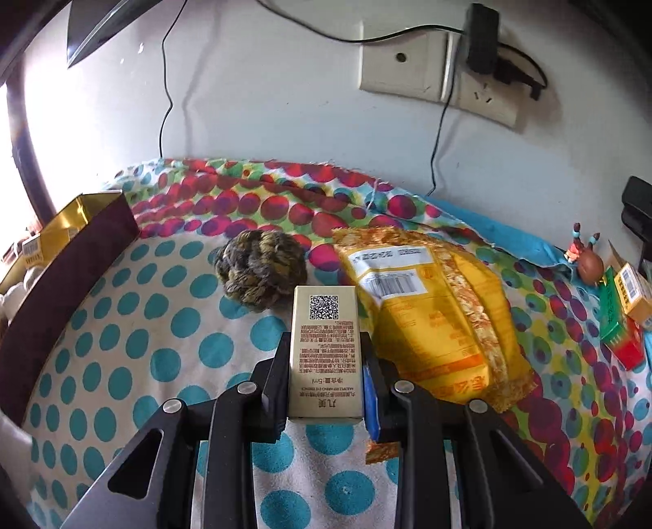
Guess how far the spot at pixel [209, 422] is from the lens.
About 66 millimeters.
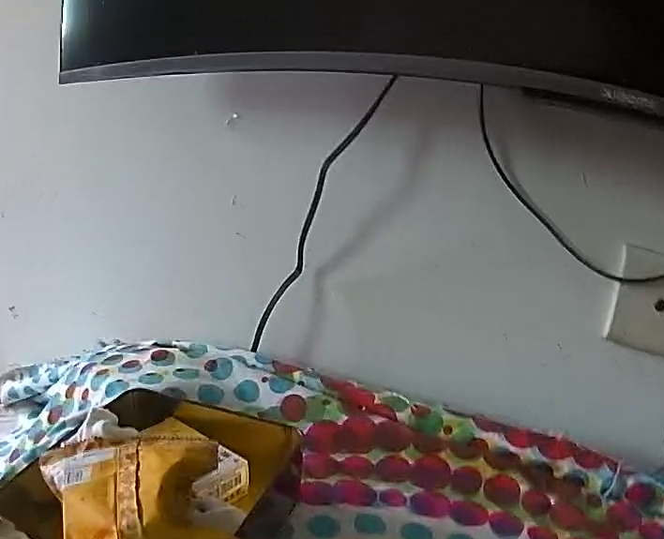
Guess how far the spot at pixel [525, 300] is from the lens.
About 482 millimeters.
